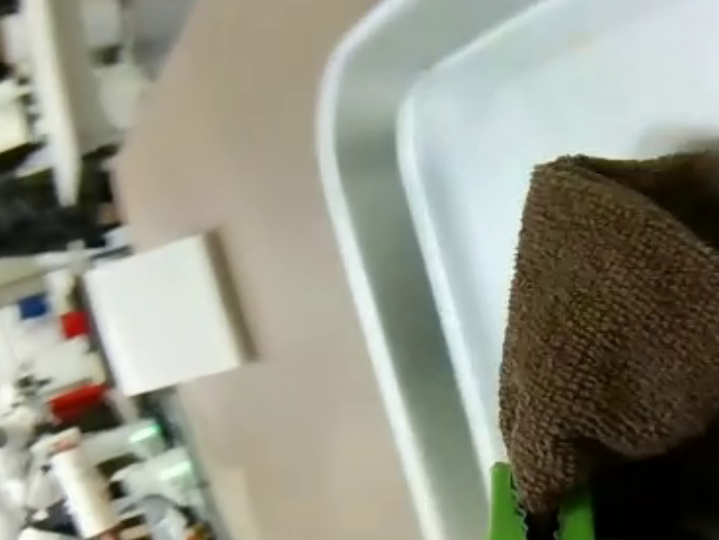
Q1. Looking at this photo, what's the depth of the spot at pixel x=669, y=12, in cm?
A1. 14 cm

Q2. In the actual world, the spot at pixel x=669, y=12 is how far from the spot at pixel x=437, y=78, in cm?
A2. 9 cm

Q3. How far away from the viewer does the spot at pixel x=43, y=215 sit, in cm?
A3. 220 cm

Q4. Camera distance of the spot at pixel x=410, y=369, in cm?
A4. 26 cm

Q5. If you measured straight from the spot at pixel x=43, y=215 to the spot at pixel x=655, y=369 with a ruler, what would you get, in cm?
A5. 236 cm

Q6. What is the depth value of the spot at pixel x=437, y=78, in cm?
A6. 22 cm

Q7. How far away from the viewer does the spot at pixel x=655, y=369 sit, in cm?
A7. 11 cm

